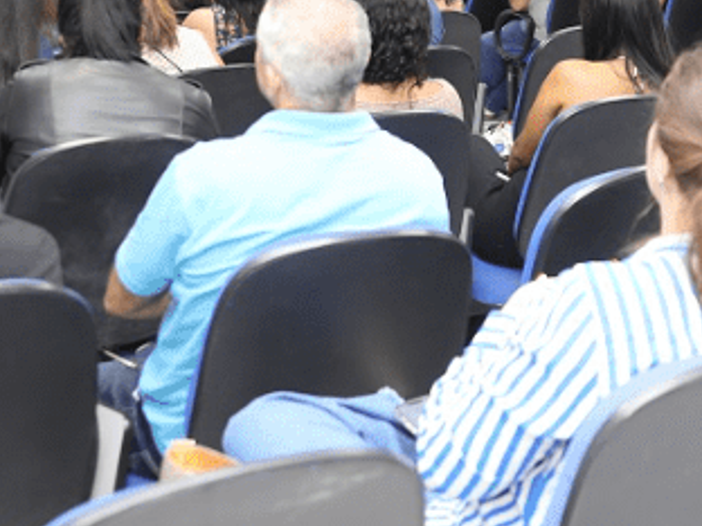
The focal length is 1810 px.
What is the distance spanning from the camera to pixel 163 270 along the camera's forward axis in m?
2.96

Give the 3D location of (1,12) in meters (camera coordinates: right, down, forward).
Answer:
(-0.89, -0.65, 4.80)

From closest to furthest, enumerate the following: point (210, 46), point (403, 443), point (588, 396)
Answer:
point (588, 396)
point (403, 443)
point (210, 46)

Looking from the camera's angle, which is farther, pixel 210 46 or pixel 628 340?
pixel 210 46

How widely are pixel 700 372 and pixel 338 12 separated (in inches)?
55.8

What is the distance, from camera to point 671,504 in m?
1.89

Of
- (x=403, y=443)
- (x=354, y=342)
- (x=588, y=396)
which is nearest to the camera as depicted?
(x=588, y=396)

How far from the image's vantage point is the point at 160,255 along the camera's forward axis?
9.65 ft

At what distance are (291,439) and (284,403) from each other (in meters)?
0.11

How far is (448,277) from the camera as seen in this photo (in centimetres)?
277

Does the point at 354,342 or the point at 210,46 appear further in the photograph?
the point at 210,46

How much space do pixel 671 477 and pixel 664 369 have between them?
0.37ft

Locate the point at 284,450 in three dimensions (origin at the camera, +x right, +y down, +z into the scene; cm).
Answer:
(-8, 22, 219)

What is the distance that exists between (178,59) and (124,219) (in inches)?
64.1

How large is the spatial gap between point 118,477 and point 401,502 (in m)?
1.12

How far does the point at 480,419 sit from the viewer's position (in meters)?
2.01

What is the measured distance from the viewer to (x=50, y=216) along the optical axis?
12.0ft

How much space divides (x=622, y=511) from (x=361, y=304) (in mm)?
913

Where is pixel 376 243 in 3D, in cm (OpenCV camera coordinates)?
(4, -3, 266)

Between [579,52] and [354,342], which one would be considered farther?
[579,52]

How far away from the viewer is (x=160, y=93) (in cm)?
414

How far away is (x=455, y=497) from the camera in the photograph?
6.87 feet

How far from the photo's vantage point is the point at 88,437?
2585 millimetres
